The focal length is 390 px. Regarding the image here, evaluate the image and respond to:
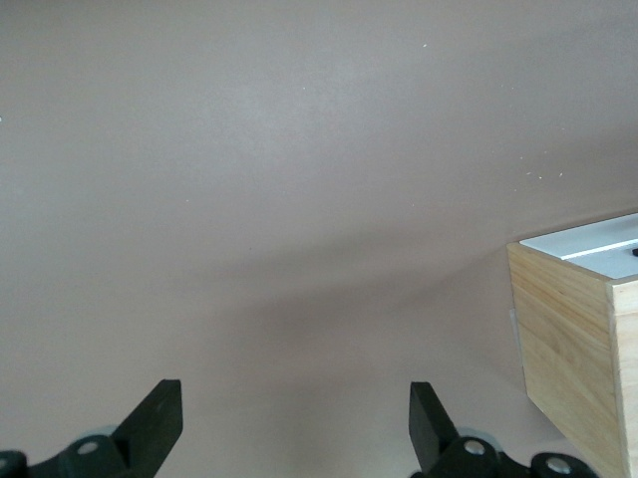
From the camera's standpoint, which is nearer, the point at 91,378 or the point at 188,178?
the point at 188,178

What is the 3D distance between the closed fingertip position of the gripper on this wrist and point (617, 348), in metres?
0.371

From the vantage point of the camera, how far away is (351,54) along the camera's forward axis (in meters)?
0.508

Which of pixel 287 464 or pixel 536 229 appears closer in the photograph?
pixel 536 229

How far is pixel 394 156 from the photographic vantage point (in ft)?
1.758

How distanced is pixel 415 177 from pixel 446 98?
4.47 inches

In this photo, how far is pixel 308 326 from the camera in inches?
23.13

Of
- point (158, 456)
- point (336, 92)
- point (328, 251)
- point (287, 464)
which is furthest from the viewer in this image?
point (287, 464)

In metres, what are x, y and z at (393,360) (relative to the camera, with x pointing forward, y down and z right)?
(0.602, 0.184, 0.111)

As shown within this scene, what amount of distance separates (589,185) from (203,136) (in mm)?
554

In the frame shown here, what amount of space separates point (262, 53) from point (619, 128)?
1.663 feet

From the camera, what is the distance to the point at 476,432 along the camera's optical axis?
614mm

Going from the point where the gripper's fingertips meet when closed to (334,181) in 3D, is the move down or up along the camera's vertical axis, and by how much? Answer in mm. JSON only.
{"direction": "up", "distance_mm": 149}

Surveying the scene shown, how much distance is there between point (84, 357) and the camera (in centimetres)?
58.5

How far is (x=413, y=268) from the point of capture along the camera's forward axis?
57.0cm

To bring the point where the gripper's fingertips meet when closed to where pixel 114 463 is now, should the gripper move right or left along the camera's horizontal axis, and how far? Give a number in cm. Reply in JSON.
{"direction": "left", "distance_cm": 4.5}

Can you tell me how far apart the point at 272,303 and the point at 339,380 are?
0.165 meters

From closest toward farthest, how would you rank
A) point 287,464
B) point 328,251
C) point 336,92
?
1. point 336,92
2. point 328,251
3. point 287,464

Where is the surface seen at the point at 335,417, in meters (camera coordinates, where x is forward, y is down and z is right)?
(0.620, 0.281, 0.021)

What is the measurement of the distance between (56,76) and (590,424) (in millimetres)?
799

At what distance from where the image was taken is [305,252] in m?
0.563

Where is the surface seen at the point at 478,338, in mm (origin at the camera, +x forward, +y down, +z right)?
(598, 147, 244)

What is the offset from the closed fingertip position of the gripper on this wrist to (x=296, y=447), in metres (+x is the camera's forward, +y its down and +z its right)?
(0.464, 0.272, -0.032)

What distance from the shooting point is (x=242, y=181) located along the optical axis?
539 millimetres

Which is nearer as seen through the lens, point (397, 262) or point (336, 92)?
point (336, 92)

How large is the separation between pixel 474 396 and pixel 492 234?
26.4 centimetres

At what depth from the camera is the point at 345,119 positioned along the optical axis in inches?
20.66
